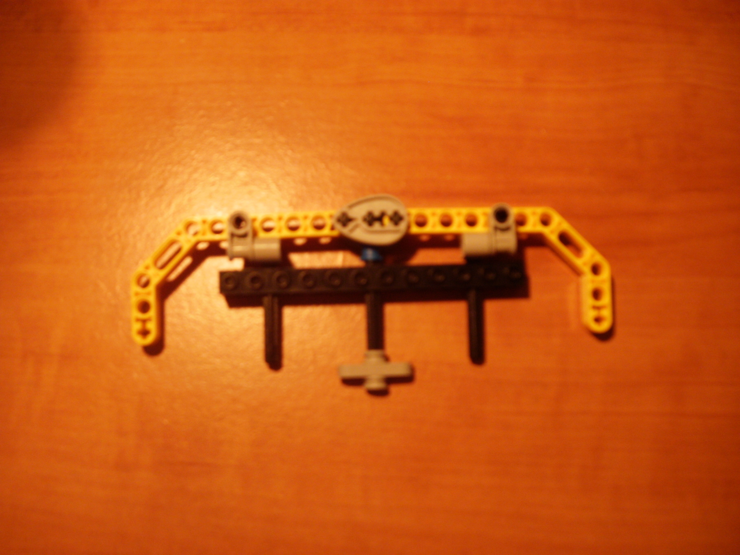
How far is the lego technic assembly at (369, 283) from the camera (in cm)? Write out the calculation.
Opposite edges: (131, 295), (613, 295)
True size ≈ 15.1 cm
Apparent size = 613 - 131 = 482 px
Focal length ≈ 750 px
Distance from the camera = focal length · true size / apparent size = 750 · 15.1 / 482 = 23.5 cm
